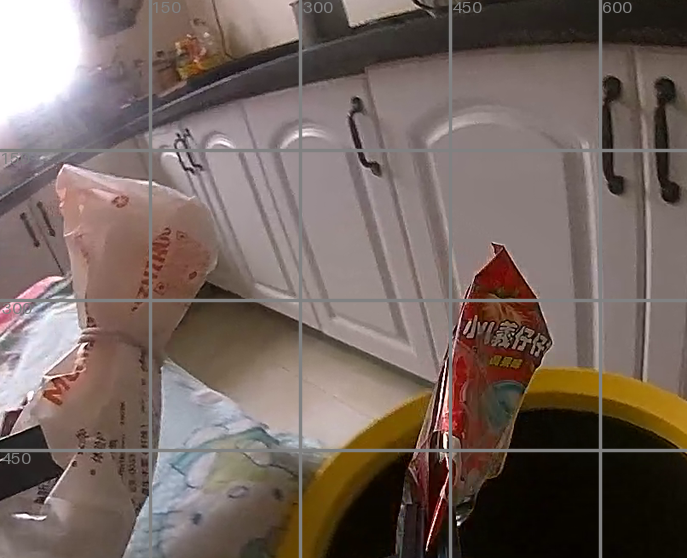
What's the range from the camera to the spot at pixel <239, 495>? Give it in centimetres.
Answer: 25.5 centimetres
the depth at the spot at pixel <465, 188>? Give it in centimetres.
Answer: 68.5 centimetres
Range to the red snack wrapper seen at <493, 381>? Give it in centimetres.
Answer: 13.1 centimetres
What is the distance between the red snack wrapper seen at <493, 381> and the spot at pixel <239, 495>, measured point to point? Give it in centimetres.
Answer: 17.9 centimetres
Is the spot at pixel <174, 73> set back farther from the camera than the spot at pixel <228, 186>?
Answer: yes
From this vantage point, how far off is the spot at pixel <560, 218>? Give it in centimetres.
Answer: 58.2 centimetres
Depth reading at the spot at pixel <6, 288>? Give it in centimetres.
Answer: 146.5 centimetres
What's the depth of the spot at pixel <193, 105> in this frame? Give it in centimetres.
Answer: 118.5 centimetres
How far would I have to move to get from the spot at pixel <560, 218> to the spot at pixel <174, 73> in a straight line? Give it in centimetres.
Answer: 199.2 centimetres
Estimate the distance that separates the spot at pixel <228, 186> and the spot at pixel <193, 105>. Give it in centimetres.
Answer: 23.2 centimetres
